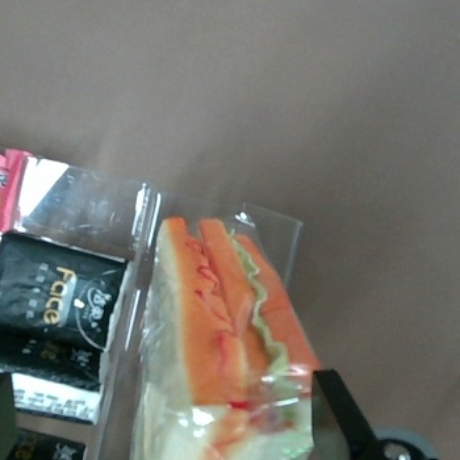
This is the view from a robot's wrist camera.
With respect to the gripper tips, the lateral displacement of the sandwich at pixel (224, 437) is 0.7 inches to the right.
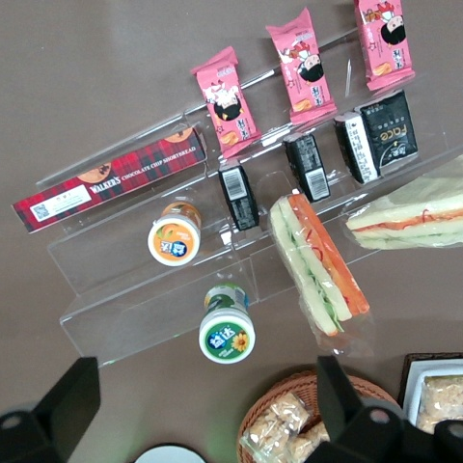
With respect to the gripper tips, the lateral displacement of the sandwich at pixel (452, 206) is 8.0 inches to the right.
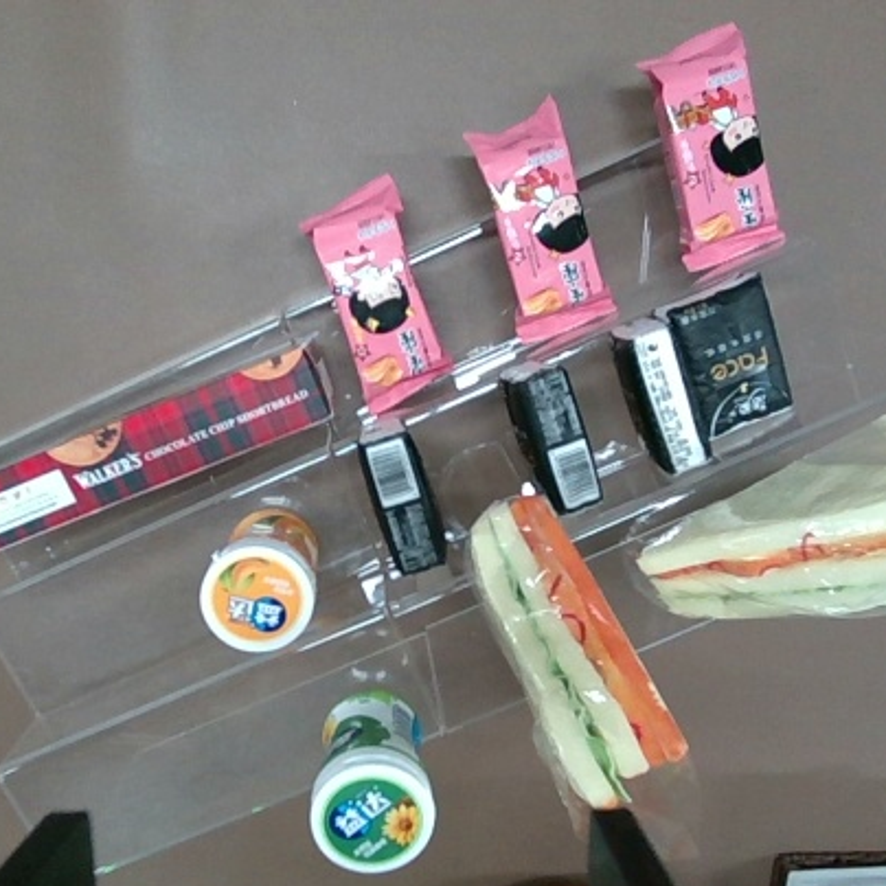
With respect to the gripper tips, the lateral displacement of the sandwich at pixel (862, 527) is 7.8 inches to the right.
